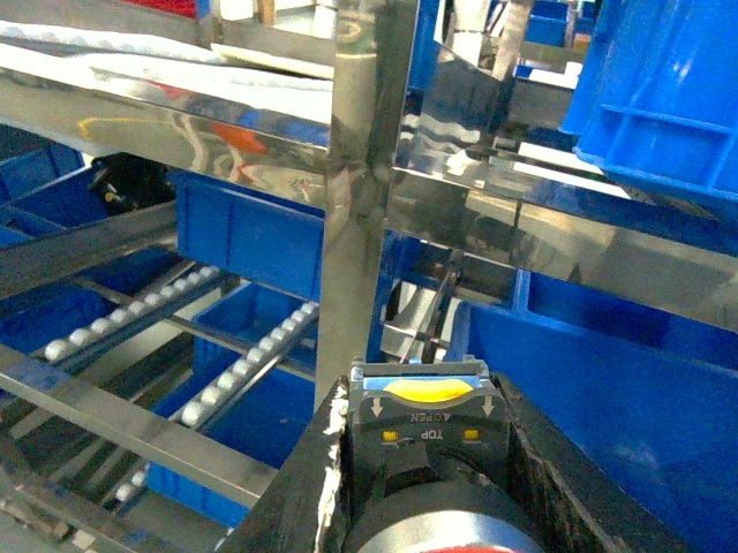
- At which pixel can you see a button, and how far away, in inches?
- (471, 434), 3.2 inches
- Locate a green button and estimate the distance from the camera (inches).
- No green button in view, so I can't say.
- what is distance between the scale at (507, 466) and the spot at (283, 490)
Use a full sentence.
- This image doesn't seem to have a scale in it.
